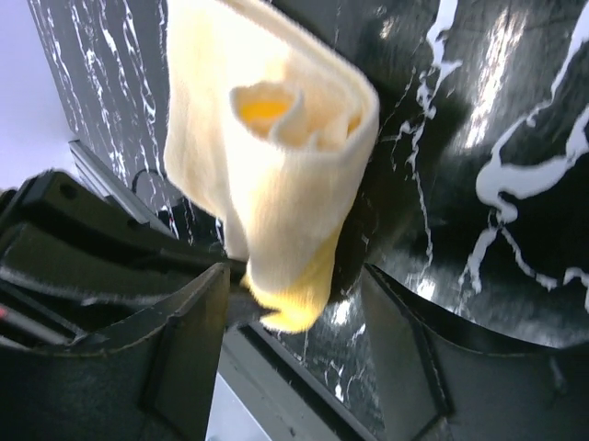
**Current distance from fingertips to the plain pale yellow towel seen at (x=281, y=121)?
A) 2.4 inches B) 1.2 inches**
A)

